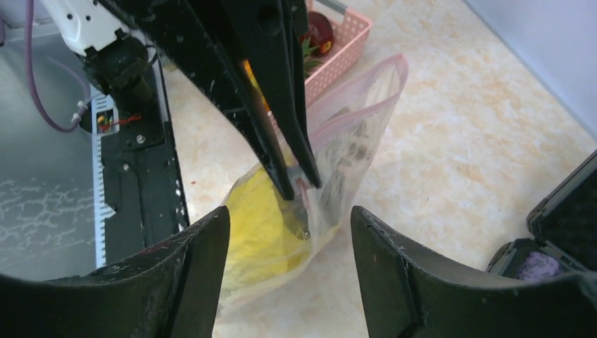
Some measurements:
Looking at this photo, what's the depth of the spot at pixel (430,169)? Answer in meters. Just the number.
0.503
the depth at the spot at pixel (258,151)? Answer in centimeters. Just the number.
13.1
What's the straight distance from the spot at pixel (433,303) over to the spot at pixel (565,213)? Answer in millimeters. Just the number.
459
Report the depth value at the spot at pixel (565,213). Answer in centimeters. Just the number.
39.1
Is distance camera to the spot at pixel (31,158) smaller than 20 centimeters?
no
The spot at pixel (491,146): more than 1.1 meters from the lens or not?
no
